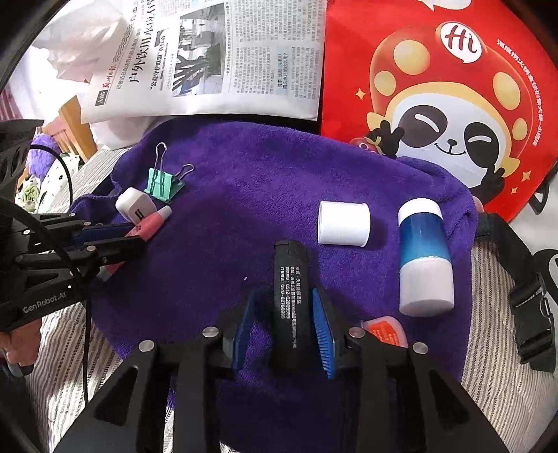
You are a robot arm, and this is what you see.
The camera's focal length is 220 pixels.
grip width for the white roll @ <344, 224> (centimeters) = 3
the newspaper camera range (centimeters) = 15
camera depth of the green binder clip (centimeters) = 17
